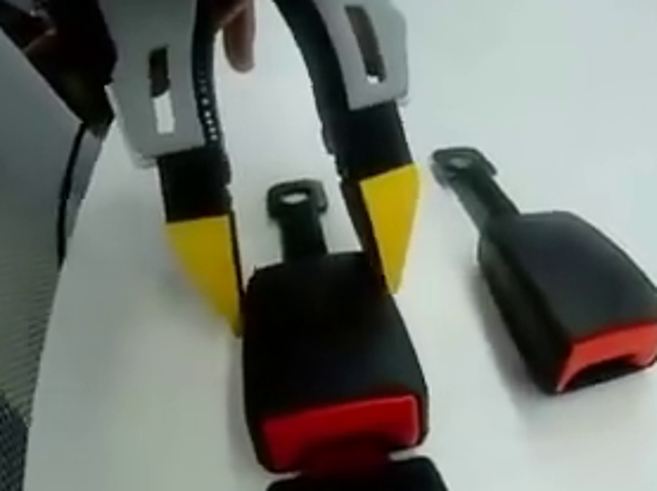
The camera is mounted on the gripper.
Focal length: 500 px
The range from the camera to point x=247, y=186 is 274 mm.
Point x=179, y=356 and point x=169, y=399 sit about 20 mm from each other.
Measured in 3D, the distance from point x=337, y=39 to point x=247, y=186 is 132 mm.
The distance from the camera to point x=179, y=356 comes out to 188 mm.
From where the picture was taken, point x=169, y=399 is about 172 mm away.
The distance between the lens and point x=110, y=278 is 229 mm.
Comparing point x=646, y=100 and point x=651, y=193, the smaller distance from the camera belongs to point x=651, y=193.
